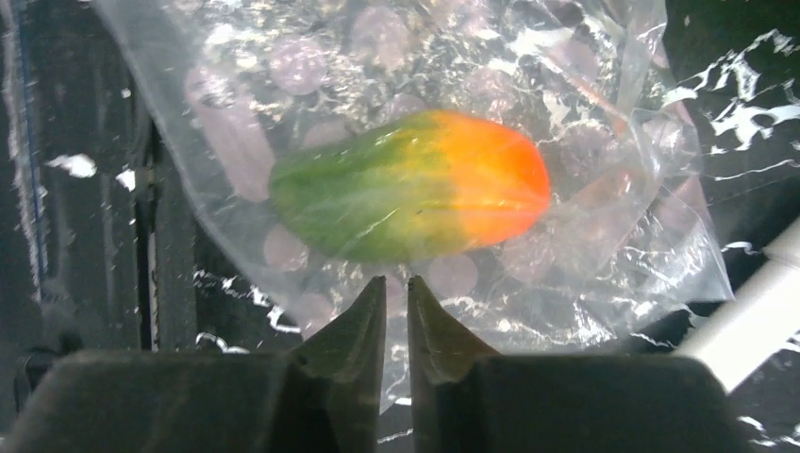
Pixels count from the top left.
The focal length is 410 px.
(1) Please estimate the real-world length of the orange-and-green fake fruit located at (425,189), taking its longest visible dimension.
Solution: It comes to about 11.1 cm.
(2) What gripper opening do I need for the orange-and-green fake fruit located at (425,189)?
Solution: My estimate is 5.6 cm.
